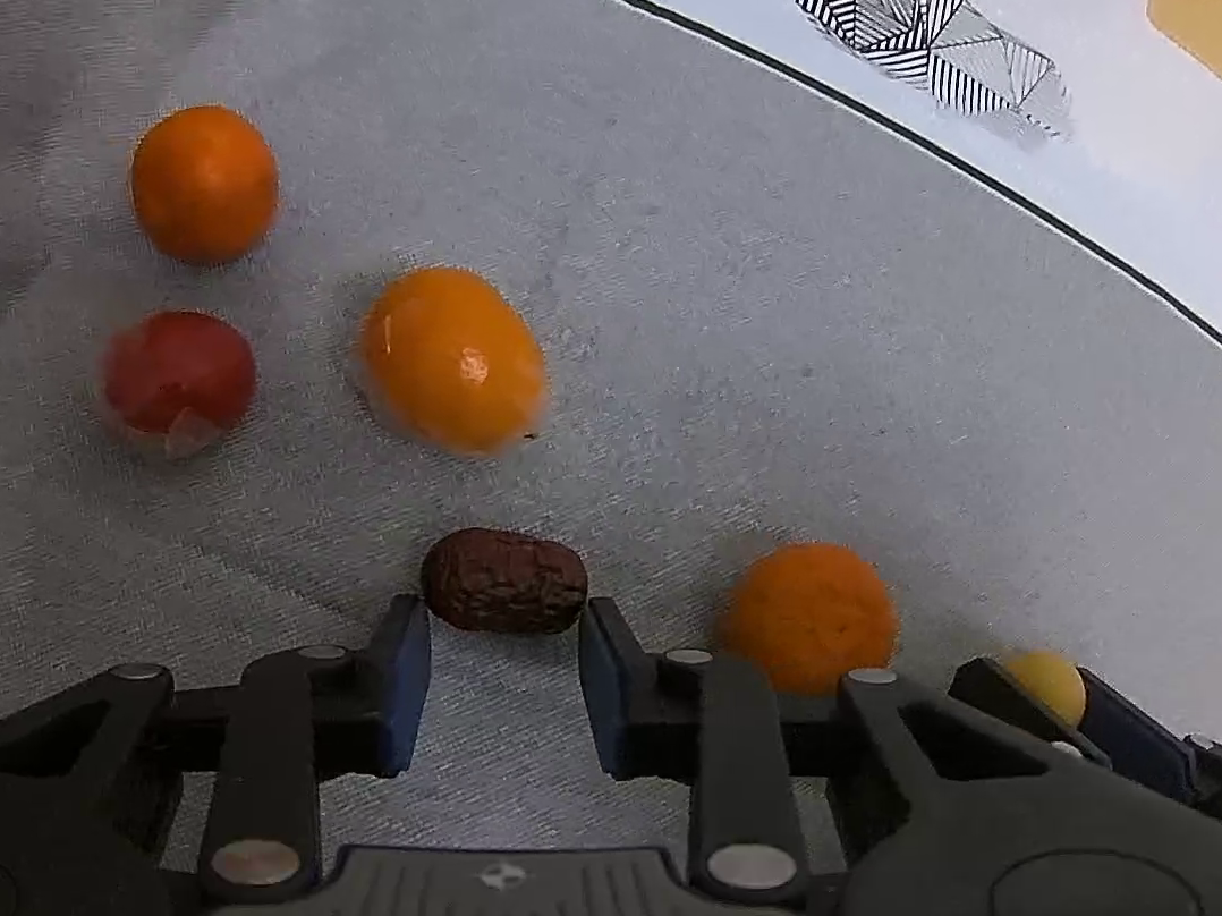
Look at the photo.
**If you pull the red fruit located at (180, 378) toward the centre of the photo, on which side of it are you, left or right?**
right

**If I nudge the red fruit located at (180, 378) closer to the wrinkled dark brown date, which way does it travel in the photo, left or right?**
right

**If the picture loses rows of pixels from its top, does the small tangerine located at (202, 197) outlast the red fruit located at (180, 378)?**
no

**If the photo were cut vertically halfway between the small tangerine located at (202, 197) and the glossy oval orange fruit located at (450, 359), would the glossy oval orange fruit located at (450, 359) be on the left or right piece?**
right

**Which of the image's two halves, right or left, should you print if you want the small tangerine located at (202, 197) out of the print?**
right

